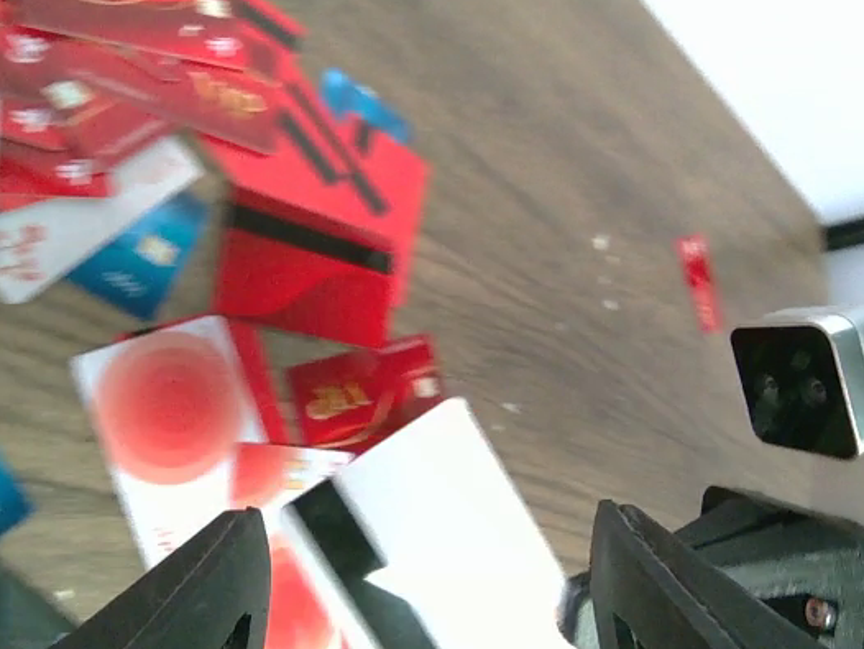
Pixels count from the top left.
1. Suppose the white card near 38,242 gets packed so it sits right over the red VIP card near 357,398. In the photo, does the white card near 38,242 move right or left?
right
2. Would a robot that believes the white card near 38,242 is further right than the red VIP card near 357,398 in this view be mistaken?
yes
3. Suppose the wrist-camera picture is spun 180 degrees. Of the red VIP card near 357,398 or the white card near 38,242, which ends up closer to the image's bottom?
the white card
